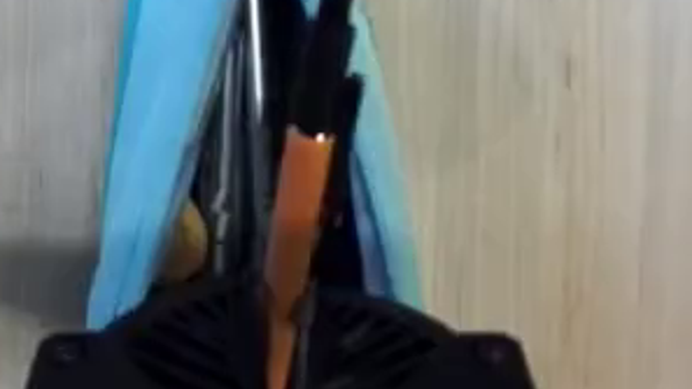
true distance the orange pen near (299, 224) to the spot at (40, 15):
17 centimetres
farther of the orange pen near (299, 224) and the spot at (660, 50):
the spot at (660, 50)
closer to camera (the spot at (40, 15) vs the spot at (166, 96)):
the spot at (166, 96)
